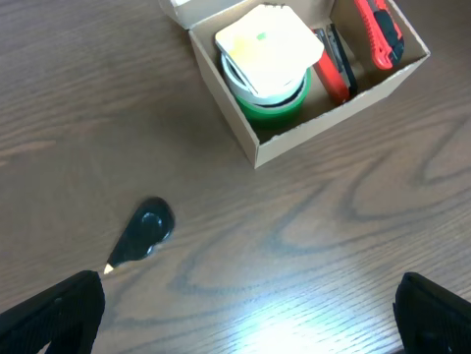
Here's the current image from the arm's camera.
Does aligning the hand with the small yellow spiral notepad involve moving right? yes
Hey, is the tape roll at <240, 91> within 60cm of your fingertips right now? yes
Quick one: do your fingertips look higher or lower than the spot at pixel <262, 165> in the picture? In the picture, the fingertips appear lower than the spot at pixel <262, 165>.
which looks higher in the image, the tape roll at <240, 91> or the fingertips In the image, the tape roll at <240, 91> appears higher than the fingertips.
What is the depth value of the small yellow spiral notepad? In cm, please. 30.4cm from the camera.
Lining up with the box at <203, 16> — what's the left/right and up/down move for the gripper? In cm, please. About 4.2cm to the left and 7.7cm up.
